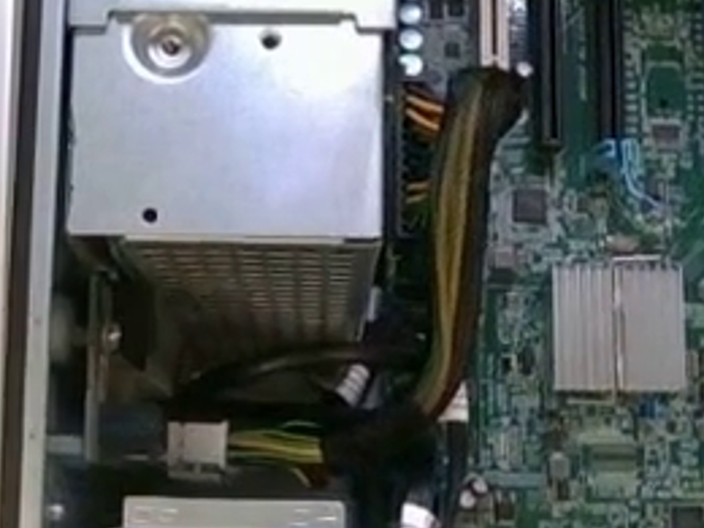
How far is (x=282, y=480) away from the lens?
28.2cm

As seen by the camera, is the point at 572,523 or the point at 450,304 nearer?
the point at 450,304

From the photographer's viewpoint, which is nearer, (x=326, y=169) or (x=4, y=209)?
(x=326, y=169)

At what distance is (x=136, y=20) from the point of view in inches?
8.64

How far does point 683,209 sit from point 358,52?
0.608ft

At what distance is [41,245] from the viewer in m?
0.20

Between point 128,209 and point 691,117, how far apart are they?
232 millimetres

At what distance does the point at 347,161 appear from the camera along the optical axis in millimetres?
214

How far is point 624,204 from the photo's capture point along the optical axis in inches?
14.41

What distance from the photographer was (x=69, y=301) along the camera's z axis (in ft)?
0.71

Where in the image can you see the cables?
[453,209]

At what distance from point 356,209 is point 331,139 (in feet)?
0.05

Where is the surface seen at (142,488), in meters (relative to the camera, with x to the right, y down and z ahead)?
(-0.050, 0.054, 0.250)

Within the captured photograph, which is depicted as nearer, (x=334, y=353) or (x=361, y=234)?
(x=361, y=234)

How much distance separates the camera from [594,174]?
368 mm

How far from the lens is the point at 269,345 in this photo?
318mm

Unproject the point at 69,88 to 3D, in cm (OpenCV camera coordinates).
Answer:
(-5.6, -3.5, 21.7)

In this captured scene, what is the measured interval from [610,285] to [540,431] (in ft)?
0.17
